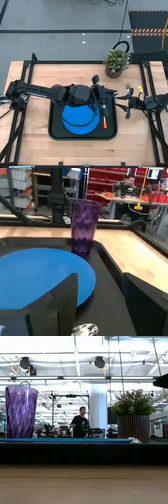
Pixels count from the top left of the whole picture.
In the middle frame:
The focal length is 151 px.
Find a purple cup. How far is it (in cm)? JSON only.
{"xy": [84, 223], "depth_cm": 41.5}
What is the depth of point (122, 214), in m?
3.02
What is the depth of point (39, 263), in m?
0.38
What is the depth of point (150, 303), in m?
0.07
